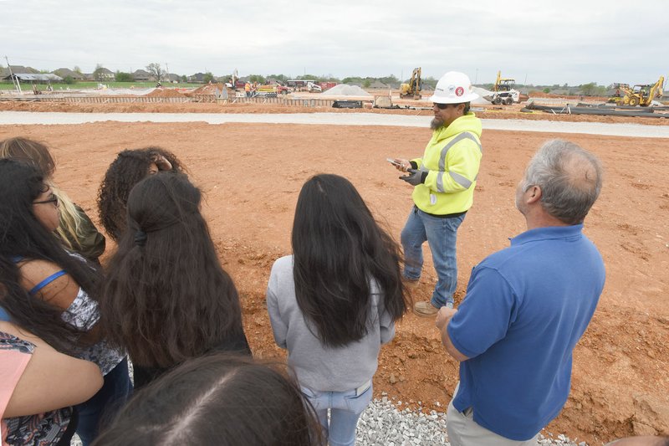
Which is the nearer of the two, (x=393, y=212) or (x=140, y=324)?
(x=140, y=324)

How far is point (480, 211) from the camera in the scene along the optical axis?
258 inches

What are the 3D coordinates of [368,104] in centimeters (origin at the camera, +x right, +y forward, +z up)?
(273, 2870, 957)

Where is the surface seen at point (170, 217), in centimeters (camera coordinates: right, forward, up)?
(-70, 152, 3)

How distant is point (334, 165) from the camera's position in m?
9.33

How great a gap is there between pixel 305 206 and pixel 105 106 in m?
27.3

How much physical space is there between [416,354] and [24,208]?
2.97 meters

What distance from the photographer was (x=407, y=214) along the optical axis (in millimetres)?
6355

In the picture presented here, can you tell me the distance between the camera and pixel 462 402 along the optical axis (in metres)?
1.82

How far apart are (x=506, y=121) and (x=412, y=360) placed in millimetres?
18866

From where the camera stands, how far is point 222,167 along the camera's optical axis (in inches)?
358

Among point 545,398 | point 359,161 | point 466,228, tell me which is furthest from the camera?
point 359,161

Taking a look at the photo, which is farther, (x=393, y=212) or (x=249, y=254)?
(x=393, y=212)

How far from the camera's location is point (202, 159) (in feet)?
32.2

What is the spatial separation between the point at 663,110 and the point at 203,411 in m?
36.4

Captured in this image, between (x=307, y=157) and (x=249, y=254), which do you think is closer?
(x=249, y=254)

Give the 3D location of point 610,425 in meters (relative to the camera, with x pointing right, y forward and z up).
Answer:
(2.05, 2.63, -1.50)

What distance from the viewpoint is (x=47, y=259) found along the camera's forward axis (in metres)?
1.59

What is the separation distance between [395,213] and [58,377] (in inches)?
222

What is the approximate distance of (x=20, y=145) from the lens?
257cm

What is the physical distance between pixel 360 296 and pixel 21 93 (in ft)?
189

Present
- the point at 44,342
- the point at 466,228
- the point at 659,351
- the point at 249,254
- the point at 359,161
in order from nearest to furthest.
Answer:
the point at 44,342 < the point at 659,351 < the point at 249,254 < the point at 466,228 < the point at 359,161

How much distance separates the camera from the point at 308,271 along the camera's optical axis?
155cm
